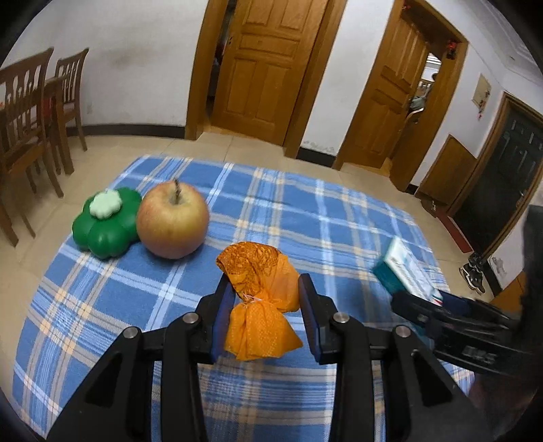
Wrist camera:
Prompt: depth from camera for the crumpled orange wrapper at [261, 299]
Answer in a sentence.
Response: The crumpled orange wrapper at [261, 299] appears at a camera distance of 0.108 metres.

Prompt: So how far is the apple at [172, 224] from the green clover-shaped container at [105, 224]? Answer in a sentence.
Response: The apple at [172, 224] and the green clover-shaped container at [105, 224] sit about 0.081 metres from each other.

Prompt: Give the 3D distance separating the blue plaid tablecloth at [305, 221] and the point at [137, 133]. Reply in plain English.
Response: Straight-line distance, the blue plaid tablecloth at [305, 221] to the point at [137, 133]: 1.943 metres.

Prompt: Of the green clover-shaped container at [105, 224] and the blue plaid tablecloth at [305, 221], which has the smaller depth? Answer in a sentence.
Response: Between the blue plaid tablecloth at [305, 221] and the green clover-shaped container at [105, 224], the nearer to the camera turns out to be the green clover-shaped container.

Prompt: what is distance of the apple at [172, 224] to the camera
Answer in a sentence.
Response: Looking through the camera, the apple at [172, 224] is about 0.152 metres away.

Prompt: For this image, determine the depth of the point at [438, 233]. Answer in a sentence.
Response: The point at [438, 233] is at a depth of 1.568 metres.

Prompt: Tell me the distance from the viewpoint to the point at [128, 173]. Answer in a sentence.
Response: The point at [128, 173] has a depth from the camera of 0.260 metres.

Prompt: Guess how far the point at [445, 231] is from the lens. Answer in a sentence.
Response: The camera is separated from the point at [445, 231] by 1.662 metres.

